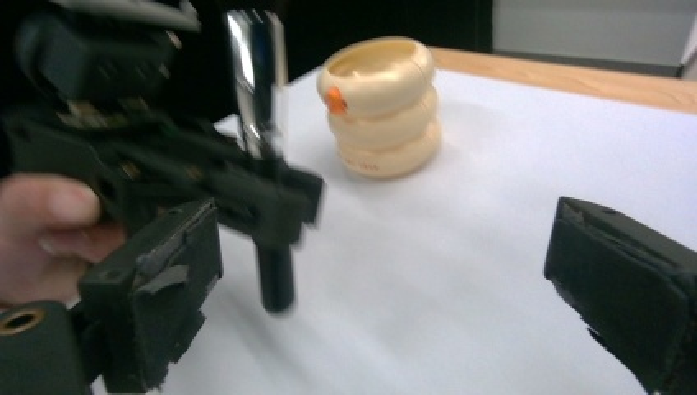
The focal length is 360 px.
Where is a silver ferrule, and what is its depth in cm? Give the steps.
Position in the image: (255, 28)
Edges: (235, 87), (287, 80)
Size in the image = √((287 − 235)² + (87 − 80)²) = 52 px
Real size ≈ 2.2 cm
Distance = focal length × real size / size in the image = 360 × 2.2 / 52 = 15.2 cm
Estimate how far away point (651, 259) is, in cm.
6.2
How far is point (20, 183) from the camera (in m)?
0.147
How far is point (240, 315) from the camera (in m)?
0.260
